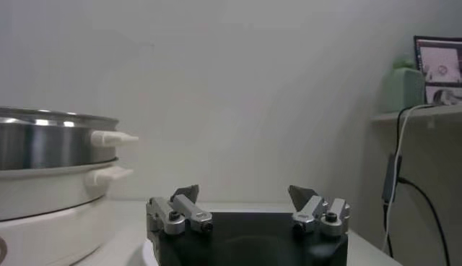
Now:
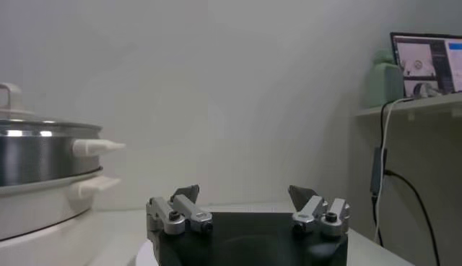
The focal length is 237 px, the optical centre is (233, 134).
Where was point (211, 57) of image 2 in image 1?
[227, 56]
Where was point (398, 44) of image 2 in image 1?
[421, 48]
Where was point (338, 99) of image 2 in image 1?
[353, 103]
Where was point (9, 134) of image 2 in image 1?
[36, 123]
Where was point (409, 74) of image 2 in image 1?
[432, 79]
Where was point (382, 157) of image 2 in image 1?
[396, 164]
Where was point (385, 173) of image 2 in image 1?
[398, 181]
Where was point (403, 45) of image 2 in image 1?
[427, 49]
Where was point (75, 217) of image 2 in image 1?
[90, 202]
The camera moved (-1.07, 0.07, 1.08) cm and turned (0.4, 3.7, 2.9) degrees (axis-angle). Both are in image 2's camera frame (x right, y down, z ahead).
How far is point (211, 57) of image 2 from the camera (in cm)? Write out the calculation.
Match in image 1: (227, 56)
Lens distortion: small
Corrected for the turn = (227, 56) rotated by (-0.4, -3.7, -2.9) degrees = (208, 58)
Shift in x = 208 − 211 = -3 px, too small to triangulate
Depth ≈ 72.6 cm
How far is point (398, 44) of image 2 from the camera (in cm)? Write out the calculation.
Match in image 1: (421, 48)
Lens distortion: small
Corrected for the turn = (421, 48) rotated by (-0.4, -3.7, -2.9) degrees = (393, 45)
Shift in x = 393 − 398 = -5 px, too small to triangulate
Depth ≈ 86.9 cm
